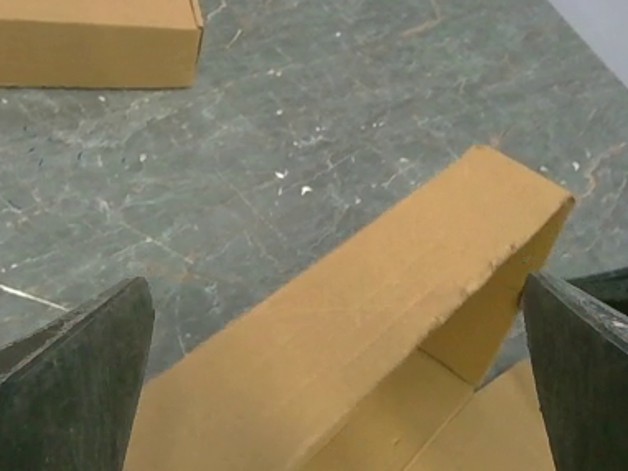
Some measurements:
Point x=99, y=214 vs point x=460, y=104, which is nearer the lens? Point x=99, y=214.
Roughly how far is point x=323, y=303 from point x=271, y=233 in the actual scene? 25.0 cm.
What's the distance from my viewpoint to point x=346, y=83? 63.7 cm.
